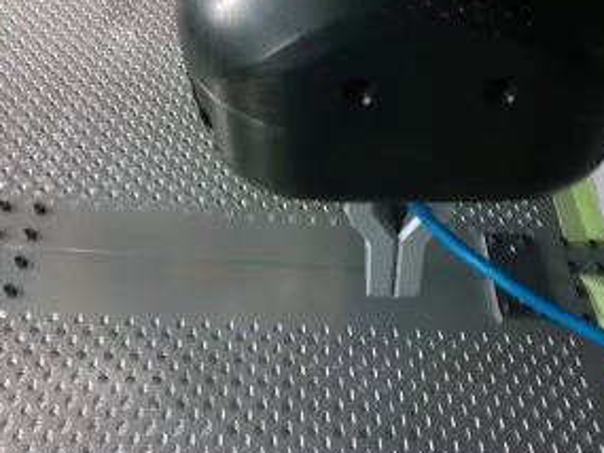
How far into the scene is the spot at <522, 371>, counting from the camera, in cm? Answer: That's 53.4 cm.
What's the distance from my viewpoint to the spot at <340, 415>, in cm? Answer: Approximately 49.5 cm.
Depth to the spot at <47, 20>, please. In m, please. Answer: It's 0.787 m away.
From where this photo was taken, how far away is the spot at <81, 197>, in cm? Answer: Looks like 61.6 cm.
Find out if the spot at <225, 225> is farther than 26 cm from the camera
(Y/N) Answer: Y
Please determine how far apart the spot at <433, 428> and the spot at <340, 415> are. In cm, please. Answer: I'd say 7.4 cm.
